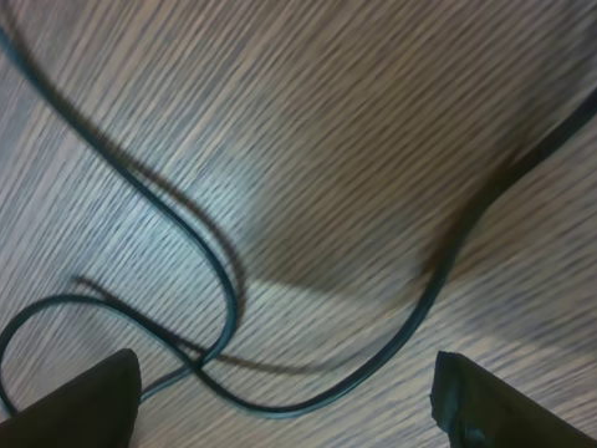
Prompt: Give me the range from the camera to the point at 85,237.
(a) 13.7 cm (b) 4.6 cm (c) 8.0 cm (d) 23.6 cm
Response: a

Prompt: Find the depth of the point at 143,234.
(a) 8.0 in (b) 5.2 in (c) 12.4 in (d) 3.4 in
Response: b

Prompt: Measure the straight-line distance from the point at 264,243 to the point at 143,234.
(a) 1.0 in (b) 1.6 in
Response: b

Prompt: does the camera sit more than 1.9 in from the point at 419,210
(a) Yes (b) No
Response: a

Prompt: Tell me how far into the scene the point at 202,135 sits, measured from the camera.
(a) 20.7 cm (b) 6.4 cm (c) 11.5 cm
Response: c

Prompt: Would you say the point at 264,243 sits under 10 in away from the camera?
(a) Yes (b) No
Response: a

